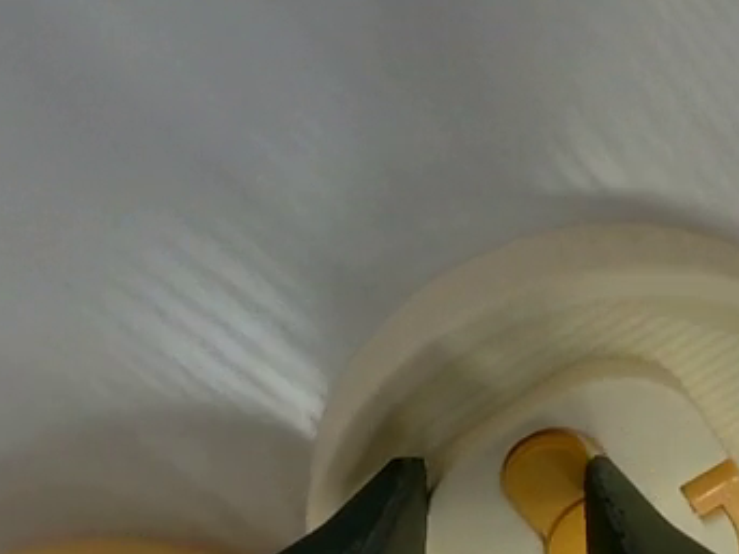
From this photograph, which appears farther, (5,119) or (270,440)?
(270,440)

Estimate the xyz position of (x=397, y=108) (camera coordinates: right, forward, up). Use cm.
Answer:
(0.5, 13.8, 2.6)

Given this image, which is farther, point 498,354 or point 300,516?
point 300,516

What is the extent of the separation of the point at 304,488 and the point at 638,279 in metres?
0.077

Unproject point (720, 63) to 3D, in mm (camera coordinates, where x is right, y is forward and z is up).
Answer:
(57, 133, 35)

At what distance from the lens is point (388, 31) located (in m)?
0.134

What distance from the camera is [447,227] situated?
0.476 feet

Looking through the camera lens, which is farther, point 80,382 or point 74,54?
point 80,382

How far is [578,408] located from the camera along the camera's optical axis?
13.9 cm

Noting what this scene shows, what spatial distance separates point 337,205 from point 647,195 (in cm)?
5.3

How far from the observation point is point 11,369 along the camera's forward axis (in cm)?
15.8

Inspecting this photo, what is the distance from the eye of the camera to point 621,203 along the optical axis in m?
0.142

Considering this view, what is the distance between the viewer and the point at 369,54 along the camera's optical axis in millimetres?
136

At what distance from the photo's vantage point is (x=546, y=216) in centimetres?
14.4

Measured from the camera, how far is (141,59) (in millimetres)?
137

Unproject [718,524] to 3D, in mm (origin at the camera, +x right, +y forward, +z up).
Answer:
(66, 149, -47)

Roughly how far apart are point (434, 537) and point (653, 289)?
61mm

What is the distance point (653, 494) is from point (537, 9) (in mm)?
86

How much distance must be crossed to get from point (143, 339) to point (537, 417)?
0.231ft

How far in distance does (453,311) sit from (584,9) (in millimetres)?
52

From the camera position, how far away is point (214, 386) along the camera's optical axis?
158mm
